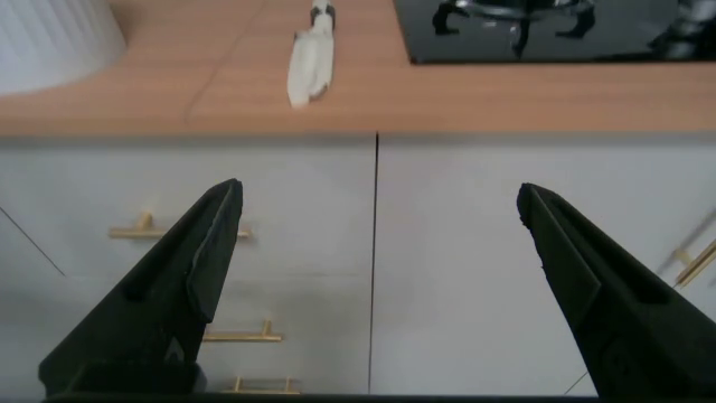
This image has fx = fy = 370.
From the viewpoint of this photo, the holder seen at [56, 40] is 33 cm away.
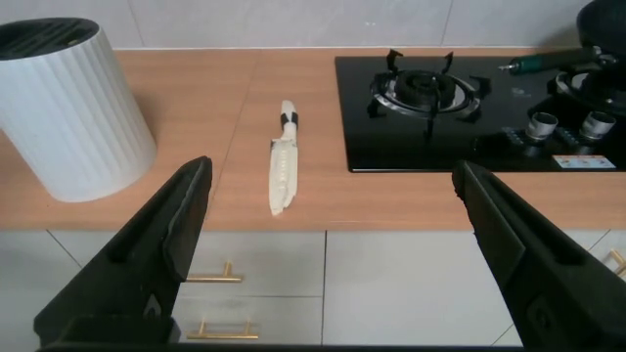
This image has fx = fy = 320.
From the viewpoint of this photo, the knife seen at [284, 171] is 44 cm away.
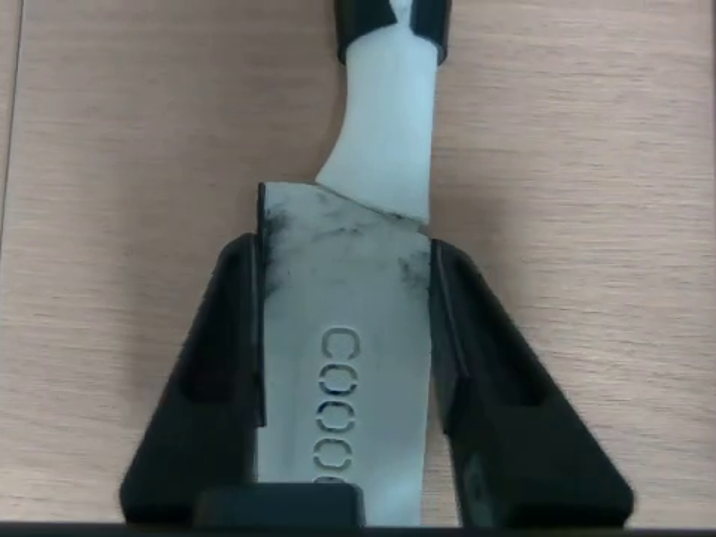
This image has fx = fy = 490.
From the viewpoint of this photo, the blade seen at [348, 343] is 12 cm away.
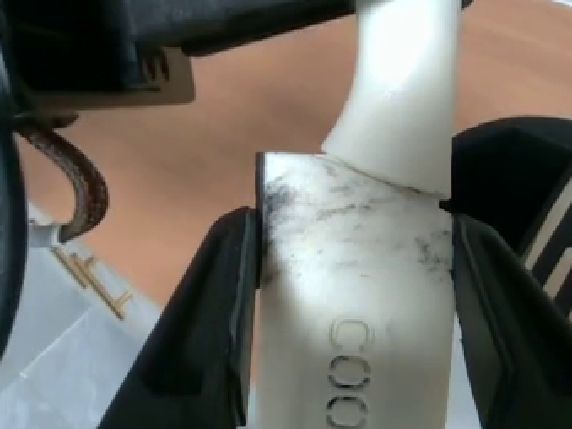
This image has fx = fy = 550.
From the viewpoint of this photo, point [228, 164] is 57 cm away.
